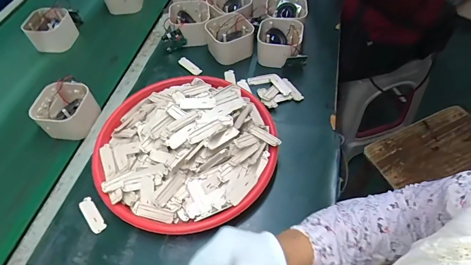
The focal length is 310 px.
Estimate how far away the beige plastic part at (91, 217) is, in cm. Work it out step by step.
Endpoints: (83, 198), (102, 231)
Actual size ≈ 5.6 cm
Size in pixels = √((102 - 83)² + (231 - 198)²) = 38 px
Distance = focal length · actual size / size in pixels = 310 · 5.6 / 38 = 45.7 cm
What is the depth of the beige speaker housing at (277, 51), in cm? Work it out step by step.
Endpoints: (280, 18), (280, 68)
Actual size ≈ 10.4 cm
Size in pixels = 68 - 18 = 50 px
Distance = focal length · actual size / size in pixels = 310 · 10.4 / 50 = 64.5 cm
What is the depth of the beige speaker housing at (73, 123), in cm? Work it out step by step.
Endpoints: (28, 110), (101, 110)
Actual size ≈ 13.4 cm
Size in pixels = 101 - 28 = 73 px
Distance = focal length · actual size / size in pixels = 310 · 13.4 / 73 = 56.9 cm
